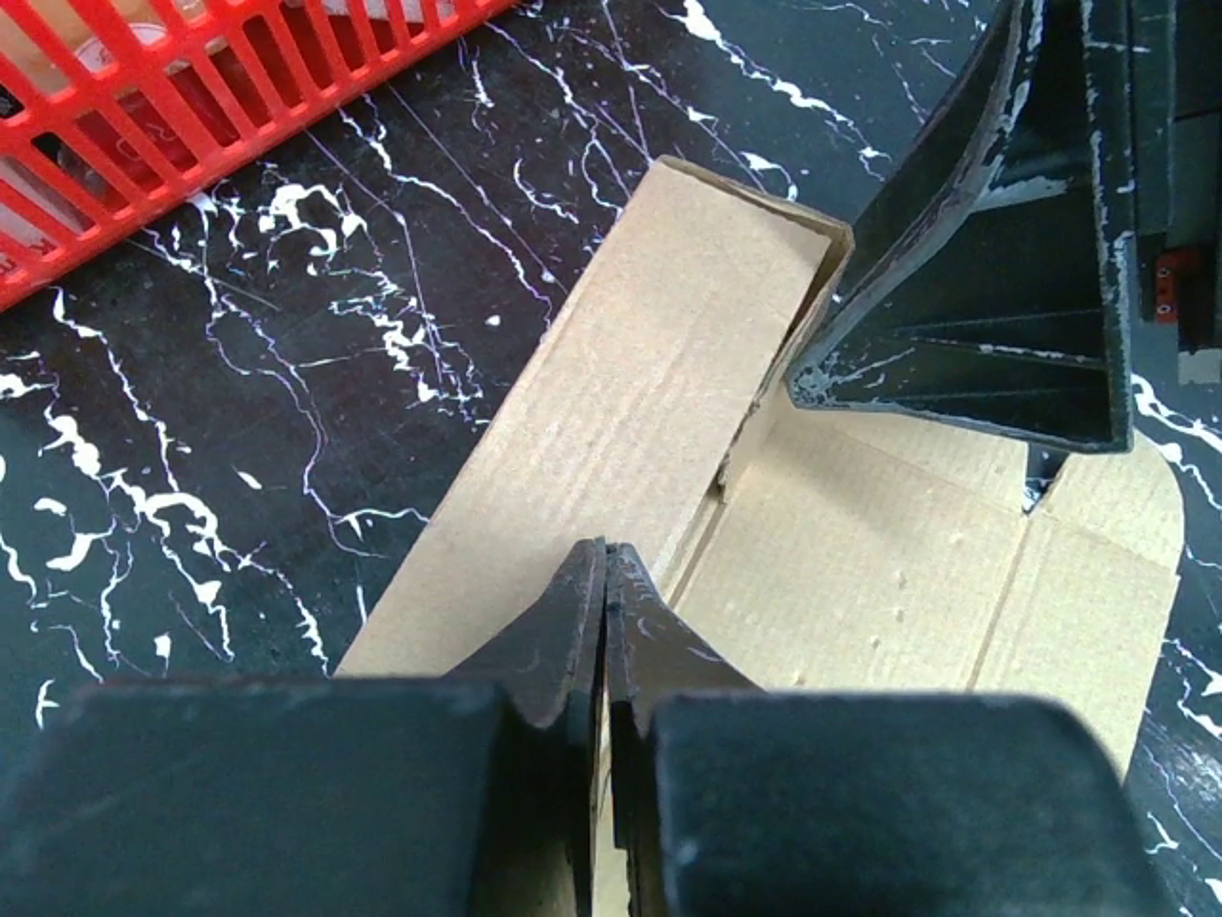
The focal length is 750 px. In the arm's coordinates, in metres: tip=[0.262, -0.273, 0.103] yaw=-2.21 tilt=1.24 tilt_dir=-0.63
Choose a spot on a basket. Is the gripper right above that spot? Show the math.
Basket: pixel (138, 100)
Going straight down, the gripper lands at: (612, 633)
Error right in the picture ≈ -0.164 m
Error up in the picture ≈ 0.169 m
Picture right, in the arm's axes = (cos(yaw), sin(yaw)) = (cos(-2.21), sin(-2.21)) = (-0.597, -0.803)
Picture up, in the arm's axes = (-sin(yaw), cos(yaw)) = (0.803, -0.597)
Move = error right × picture right + error up × picture up = -0.164 × (-0.597, -0.803) + 0.169 × (0.803, -0.597) = (0.234, 0.031) m
Goal = tip + move = (0.262, -0.273) + (0.234, 0.031) = (0.496, -0.242) m
Length of the move = √(0.234² + 0.031²) = 0.236 m
Lined up (within 0.02 m)? 0.236 ≥ 0.02, so no
